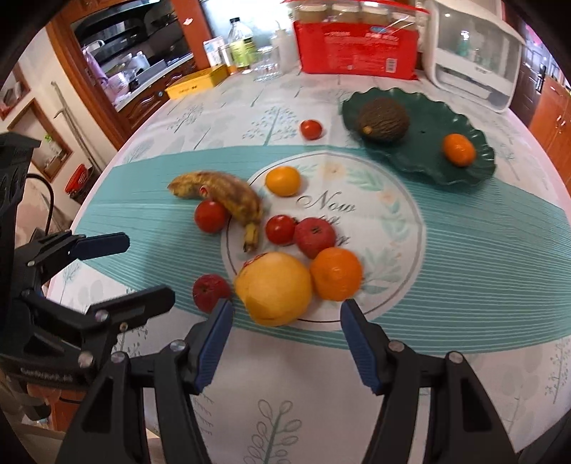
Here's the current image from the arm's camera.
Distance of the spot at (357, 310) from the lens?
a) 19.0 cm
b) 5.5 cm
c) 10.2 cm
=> c)
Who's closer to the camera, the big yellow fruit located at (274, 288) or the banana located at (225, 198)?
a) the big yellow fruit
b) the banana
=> a)
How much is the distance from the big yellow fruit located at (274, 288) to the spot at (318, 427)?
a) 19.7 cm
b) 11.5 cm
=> b)
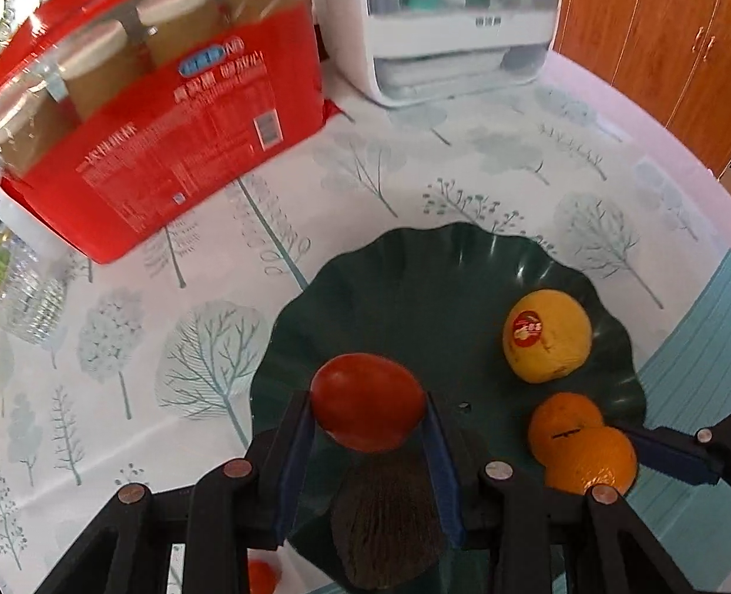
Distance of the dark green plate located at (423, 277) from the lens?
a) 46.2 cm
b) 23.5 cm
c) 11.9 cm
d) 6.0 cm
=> b)
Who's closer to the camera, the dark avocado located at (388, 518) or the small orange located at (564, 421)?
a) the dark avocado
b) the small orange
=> a)
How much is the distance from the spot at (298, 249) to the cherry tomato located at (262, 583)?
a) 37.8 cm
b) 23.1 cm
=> b)
